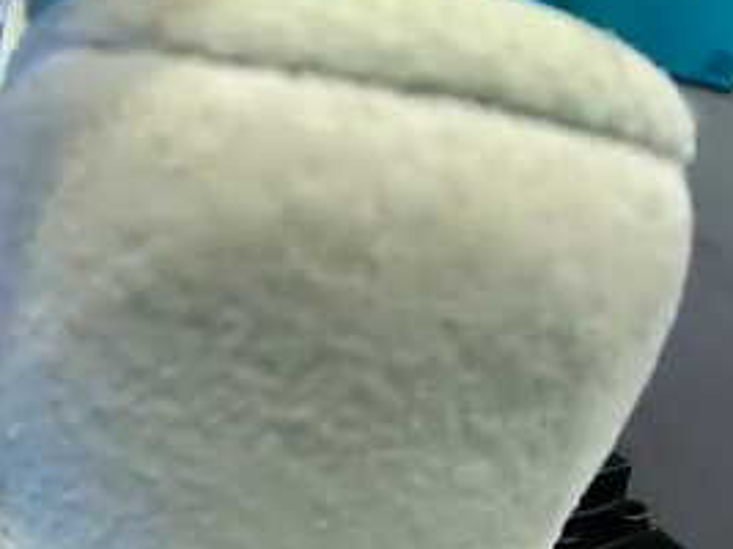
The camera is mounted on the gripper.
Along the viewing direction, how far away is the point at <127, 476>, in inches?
approximately 1.7 inches

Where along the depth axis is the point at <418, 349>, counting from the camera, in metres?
approximately 0.044 metres

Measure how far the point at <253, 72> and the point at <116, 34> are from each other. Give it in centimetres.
approximately 1.1 centimetres

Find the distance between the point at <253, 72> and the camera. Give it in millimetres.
approximately 40 millimetres

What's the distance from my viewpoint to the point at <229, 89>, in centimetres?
approximately 3.9 centimetres

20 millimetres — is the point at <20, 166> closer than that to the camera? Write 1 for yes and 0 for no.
0

